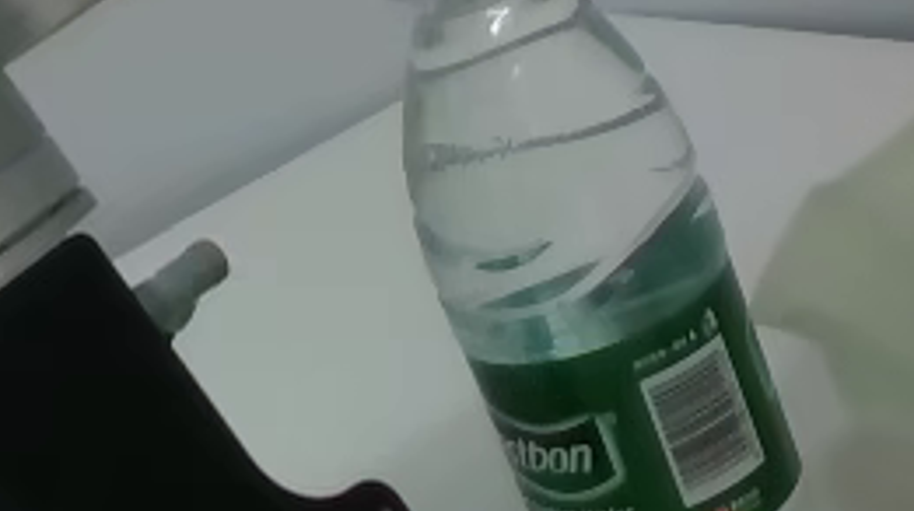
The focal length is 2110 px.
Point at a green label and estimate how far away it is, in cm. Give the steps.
Pixel: (621, 456)
Endpoints: (521, 484), (773, 389)
Apparent size = sqrt((773 - 521)^2 + (484 - 389)^2) = 269 px
Real size: about 5.6 cm
Depth = focal length * real size / apparent size = 2110 * 5.6 / 269 = 43.9 cm
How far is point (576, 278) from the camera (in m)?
0.42
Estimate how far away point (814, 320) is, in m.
0.46
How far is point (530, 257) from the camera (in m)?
0.42
